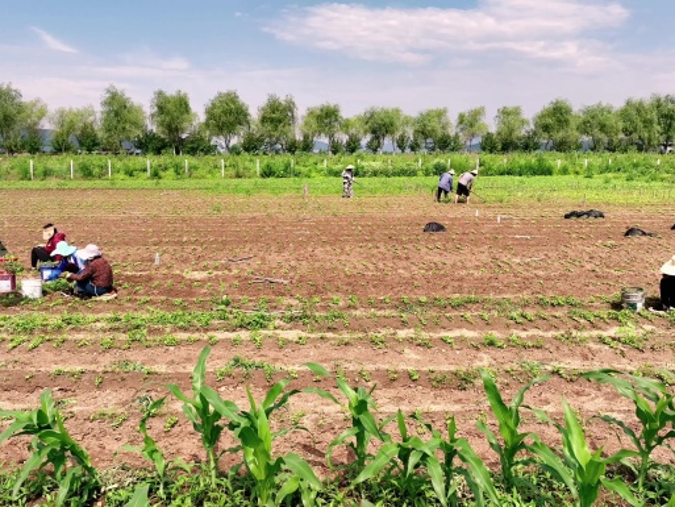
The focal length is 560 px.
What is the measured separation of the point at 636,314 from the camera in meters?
7.00

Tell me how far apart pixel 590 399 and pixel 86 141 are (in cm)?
6286

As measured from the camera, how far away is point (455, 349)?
5912 millimetres

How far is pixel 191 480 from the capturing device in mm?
3574

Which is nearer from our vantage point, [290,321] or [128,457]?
[128,457]

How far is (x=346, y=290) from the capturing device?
8136 millimetres

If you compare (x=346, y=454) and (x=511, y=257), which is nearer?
(x=346, y=454)

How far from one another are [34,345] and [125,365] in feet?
4.06

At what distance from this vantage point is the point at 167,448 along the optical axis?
402cm

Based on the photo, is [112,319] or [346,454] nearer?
[346,454]

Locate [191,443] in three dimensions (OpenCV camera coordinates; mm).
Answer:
(-1067, 1384, 4079)

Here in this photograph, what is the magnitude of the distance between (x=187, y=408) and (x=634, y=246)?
10336mm

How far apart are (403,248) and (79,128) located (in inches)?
2326

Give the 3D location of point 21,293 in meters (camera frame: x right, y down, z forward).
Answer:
(-4.49, 0.56, 7.85)

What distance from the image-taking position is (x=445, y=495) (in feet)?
10.8

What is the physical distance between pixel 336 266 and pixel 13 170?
26179 millimetres

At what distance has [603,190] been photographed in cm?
2302

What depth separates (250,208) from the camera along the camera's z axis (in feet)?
56.6

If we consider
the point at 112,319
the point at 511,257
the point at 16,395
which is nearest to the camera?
the point at 16,395

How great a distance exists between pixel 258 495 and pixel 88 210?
15.6 m

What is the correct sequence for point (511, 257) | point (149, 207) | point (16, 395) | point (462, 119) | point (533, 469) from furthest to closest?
1. point (462, 119)
2. point (149, 207)
3. point (511, 257)
4. point (16, 395)
5. point (533, 469)

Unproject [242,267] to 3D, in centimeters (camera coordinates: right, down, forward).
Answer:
(-160, 24, 947)

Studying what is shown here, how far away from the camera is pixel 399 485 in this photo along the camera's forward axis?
343cm
